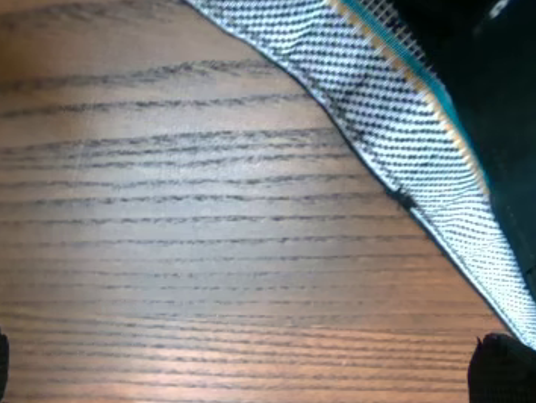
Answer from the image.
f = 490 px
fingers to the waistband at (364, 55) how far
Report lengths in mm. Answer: 69
